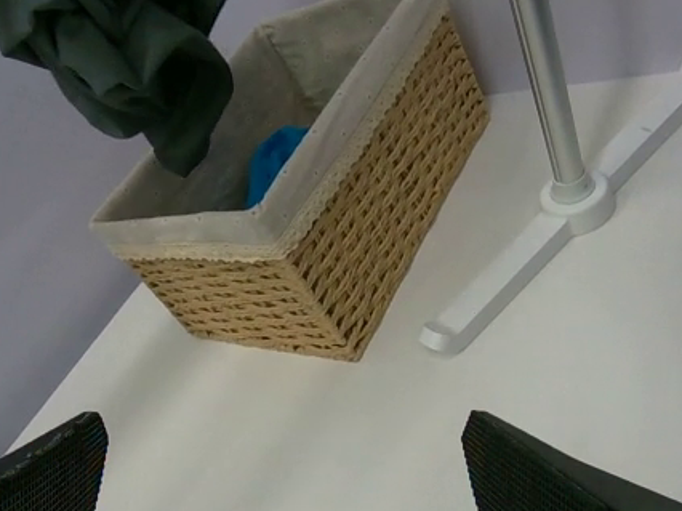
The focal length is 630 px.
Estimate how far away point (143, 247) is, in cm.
59.7
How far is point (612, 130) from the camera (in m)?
0.589
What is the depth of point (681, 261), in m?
0.464
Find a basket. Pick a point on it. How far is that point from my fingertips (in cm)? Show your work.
Where the fingertips would meet: at (282, 428), depth ≈ 14.9 cm
Basket: at (295, 274), depth ≈ 50.4 cm
Ahead = object depth - fingertip depth = 50.4 - 14.9 = 35.5 cm
Right of the fingertips ≈ 0.6 cm
Down from the fingertips ≈ -7.7 cm
Straight-line distance = √(ahead² + right² + down²) = √(35.5² + 0.6² + (-7.7)²) = 36.3 cm
